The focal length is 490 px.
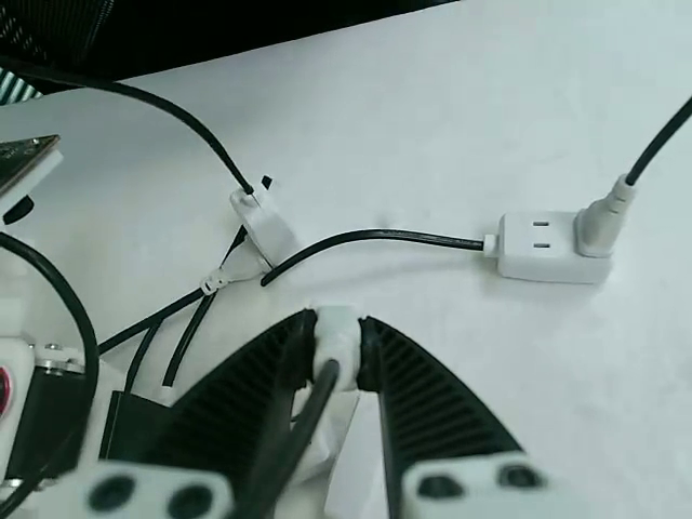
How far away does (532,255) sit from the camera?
23.2 centimetres

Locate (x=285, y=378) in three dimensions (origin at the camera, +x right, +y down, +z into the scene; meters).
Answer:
(-0.012, 0.028, 0.110)

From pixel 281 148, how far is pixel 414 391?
24.6cm

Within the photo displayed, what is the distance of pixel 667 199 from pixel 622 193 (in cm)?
7.1

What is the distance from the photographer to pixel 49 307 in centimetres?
30.2

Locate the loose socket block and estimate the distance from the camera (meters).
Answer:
(541, 249), 0.232 meters

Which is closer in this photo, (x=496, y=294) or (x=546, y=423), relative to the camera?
(x=546, y=423)

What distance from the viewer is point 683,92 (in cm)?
27.4

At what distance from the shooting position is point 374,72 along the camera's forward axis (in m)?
0.34

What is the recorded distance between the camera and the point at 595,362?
0.697 ft

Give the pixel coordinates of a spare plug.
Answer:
[262, 224]

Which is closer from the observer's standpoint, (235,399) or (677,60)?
(235,399)

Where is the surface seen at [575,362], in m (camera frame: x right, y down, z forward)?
(0.102, 0.048, 0.214)

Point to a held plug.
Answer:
(336, 338)

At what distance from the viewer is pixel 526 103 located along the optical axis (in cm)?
29.5

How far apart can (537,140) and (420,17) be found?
0.14 meters

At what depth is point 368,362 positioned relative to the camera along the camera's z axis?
120 millimetres

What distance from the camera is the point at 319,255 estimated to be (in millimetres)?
273

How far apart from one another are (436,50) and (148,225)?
0.22m

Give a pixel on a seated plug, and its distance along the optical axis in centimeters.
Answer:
[597, 226], 21.1 centimeters

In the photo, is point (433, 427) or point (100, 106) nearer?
point (433, 427)
